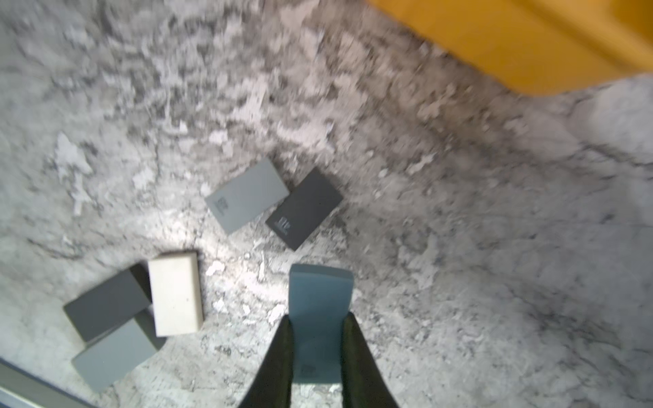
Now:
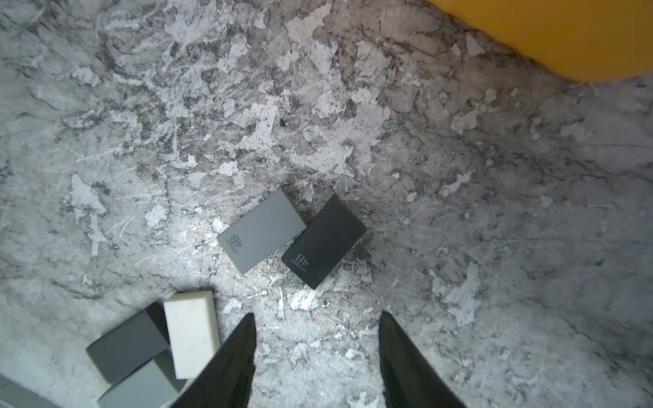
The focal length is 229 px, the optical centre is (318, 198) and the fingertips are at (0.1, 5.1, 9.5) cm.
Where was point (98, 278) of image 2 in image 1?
[79, 238]
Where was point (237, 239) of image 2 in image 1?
[225, 202]
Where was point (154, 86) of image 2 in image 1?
[150, 55]
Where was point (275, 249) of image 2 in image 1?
[259, 213]
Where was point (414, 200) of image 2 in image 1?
[385, 175]
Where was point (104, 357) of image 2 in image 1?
[81, 316]
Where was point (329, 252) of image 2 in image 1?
[309, 217]
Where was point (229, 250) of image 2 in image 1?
[216, 211]
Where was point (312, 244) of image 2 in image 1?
[294, 210]
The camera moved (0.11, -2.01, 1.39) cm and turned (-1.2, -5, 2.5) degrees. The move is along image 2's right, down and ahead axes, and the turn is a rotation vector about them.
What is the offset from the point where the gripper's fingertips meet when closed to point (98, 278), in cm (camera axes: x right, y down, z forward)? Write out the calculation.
Match in image 1: (79, 238)
Lens distortion: small
With the camera's turn undone = (79, 238) rotated by (1.2, 5, -2.5) degrees = (120, 239)
Parallax in y = 239 - 278 = -39 px
Pixels from centre = 239 - 198 = 41 px
Depth = (focal length × move down - pixels from centre × move ahead) / parallax = (229 × (-2.01) - 41 × 1.39) / (-39) = (-460.29 - 56.99) / (-39) = -517.28 / (-39) = 13.3 cm
Right of the camera ≈ -12.8 cm
Down from the camera ≈ 4.4 cm
From the fingertips = (right, down, depth) - fingertips = (-12.8, 4.4, 13.3) - (0.1, 5.1, 9.5) = (-12.9, -0.7, 3.8) cm
Between the fingers? no
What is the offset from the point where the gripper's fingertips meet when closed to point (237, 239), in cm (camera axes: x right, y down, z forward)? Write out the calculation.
Match in image 1: (225, 202)
Lens distortion: small
With the camera's turn undone = (225, 202) rotated by (1.2, 5, -2.5) degrees = (248, 201)
Parallax in y = 201 - 239 = -38 px
Pixels from centre = 201 - 198 = 3 px
Depth = (focal length × move down - pixels from centre × move ahead) / parallax = (229 × (-2.01) - 3 × 1.39) / (-38) = (-460.29 - 4.17) / (-38) = -464.46 / (-38) = 12.2 cm
Right of the camera ≈ -4.3 cm
Down from the camera ≈ 2.0 cm
From the fingertips = (right, down, depth) - fingertips = (-4.3, 2.0, 12.2) - (0.1, 5.1, 9.5) = (-4.4, -3.1, 2.7) cm
Between the fingers? no
